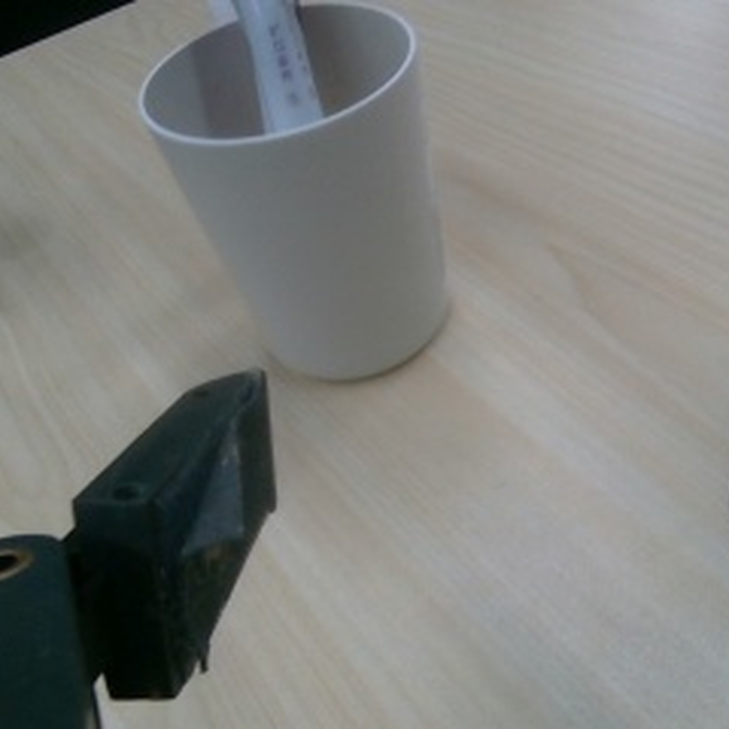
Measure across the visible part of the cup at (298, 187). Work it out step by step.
Physical size ≈ 6.8 cm
Endpoints: (189, 201), (431, 172)
Apparent size = √((431 - 189)² + (201 - 172)²) = 244 px
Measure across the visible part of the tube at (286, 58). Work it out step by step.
Physical size ≈ 1.5 cm
Endpoints: (255, 67), (308, 53)
Apparent size = √((308 - 255)² + (67 - 53)²) = 55 px
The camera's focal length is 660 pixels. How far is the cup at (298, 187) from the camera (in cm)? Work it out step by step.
Distance = focal length · physical size / apparent size = 660 · 6.8 / 244 = 18.4 cm
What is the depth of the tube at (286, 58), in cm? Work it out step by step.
Distance = focal length · physical size / apparent size = 660 · 1.5 / 55 = 18.0 cm
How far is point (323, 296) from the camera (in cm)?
19.9
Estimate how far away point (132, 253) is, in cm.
29.4
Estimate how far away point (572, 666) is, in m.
0.165
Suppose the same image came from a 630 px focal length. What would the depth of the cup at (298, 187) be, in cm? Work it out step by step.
Distance = focal length · physical size / apparent size = 630 · 6.8 / 244 = 17.6 cm
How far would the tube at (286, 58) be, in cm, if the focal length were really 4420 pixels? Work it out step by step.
Distance = focal length · physical size / apparent size = 4420 · 1.5 / 55 = 120.5 cm
